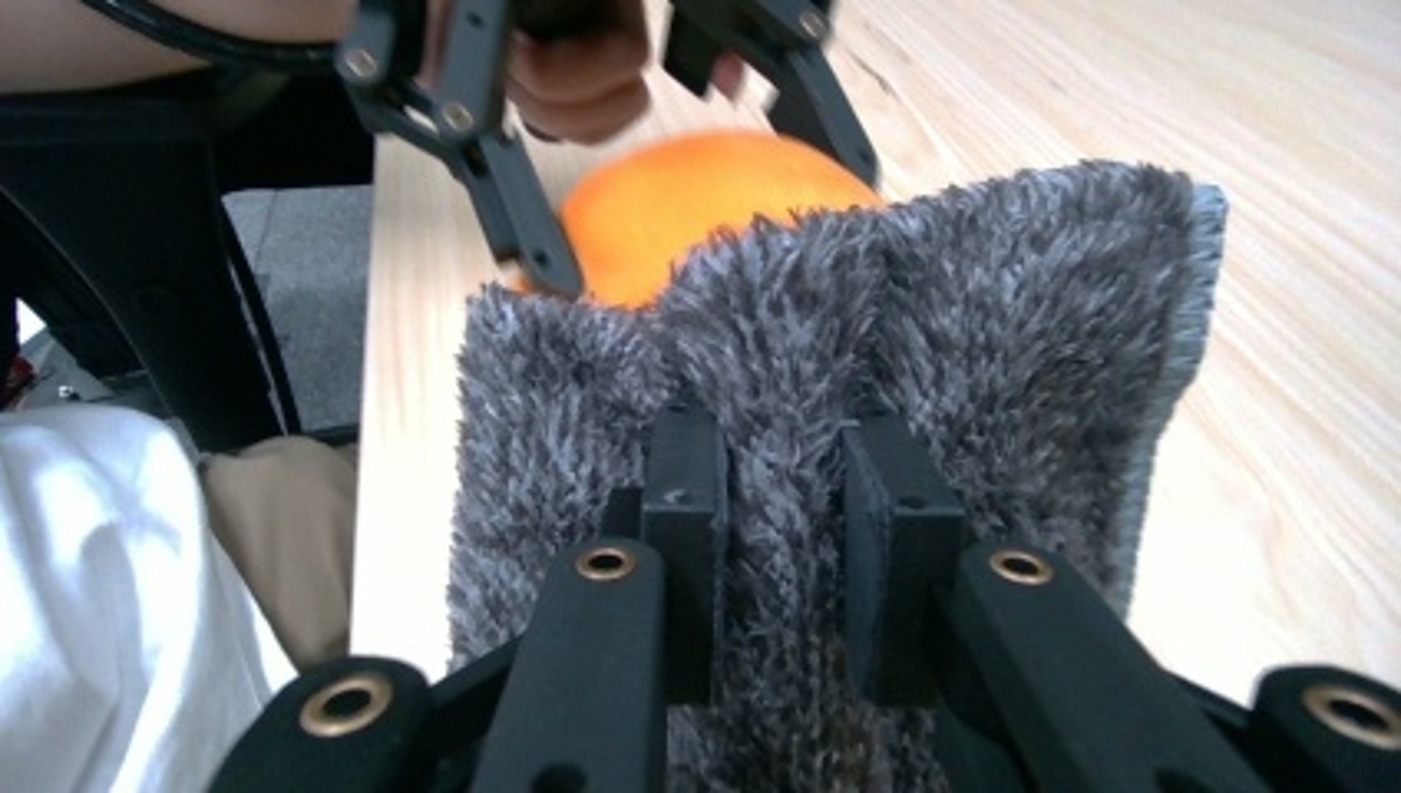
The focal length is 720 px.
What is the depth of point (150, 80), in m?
0.313
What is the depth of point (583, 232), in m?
0.155
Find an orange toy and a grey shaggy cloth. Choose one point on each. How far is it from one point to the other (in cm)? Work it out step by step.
Orange toy: pixel (688, 189), depth ≈ 13.8 cm
Grey shaggy cloth: pixel (996, 305), depth ≈ 8.4 cm
Offset across the image ≈ 4.7 cm
Depth offset = 13.8 − 8.4 = 5.4 cm
Total distance = √(offset across the image² + depth offset²) = √(4.7² + 5.4²) = 7.2 cm
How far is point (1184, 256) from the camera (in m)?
0.085
